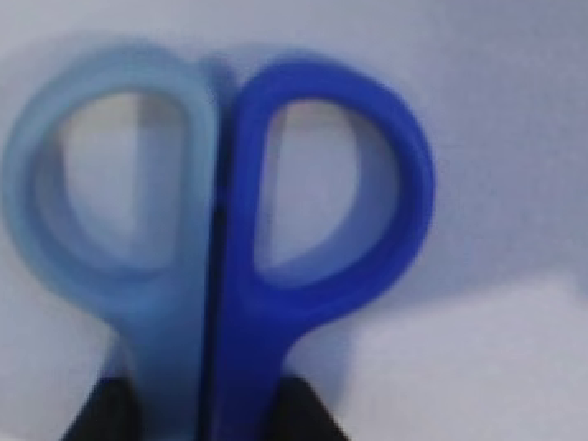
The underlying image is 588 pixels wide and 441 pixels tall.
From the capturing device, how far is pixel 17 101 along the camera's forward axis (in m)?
0.094

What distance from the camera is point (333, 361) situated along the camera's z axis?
0.115 metres

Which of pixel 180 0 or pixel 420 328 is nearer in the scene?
pixel 180 0

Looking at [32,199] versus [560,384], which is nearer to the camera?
[32,199]

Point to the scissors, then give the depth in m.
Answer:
[170,346], 0.104 m

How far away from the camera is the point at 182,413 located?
10.7 cm

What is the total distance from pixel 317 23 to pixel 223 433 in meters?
0.055

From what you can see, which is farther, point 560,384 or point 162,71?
point 560,384

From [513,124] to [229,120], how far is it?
0.113 feet

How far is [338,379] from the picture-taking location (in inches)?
4.60

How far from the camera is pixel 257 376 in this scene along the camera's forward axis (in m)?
0.106

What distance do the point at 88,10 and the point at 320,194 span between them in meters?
0.036

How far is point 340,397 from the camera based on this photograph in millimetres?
118

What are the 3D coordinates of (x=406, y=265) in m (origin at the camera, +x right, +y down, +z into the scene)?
(0.014, 0.006, 0.104)

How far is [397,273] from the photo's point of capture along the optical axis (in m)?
0.105

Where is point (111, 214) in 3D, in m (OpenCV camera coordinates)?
(-0.023, -0.001, 0.100)

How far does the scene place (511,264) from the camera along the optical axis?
11.1 cm
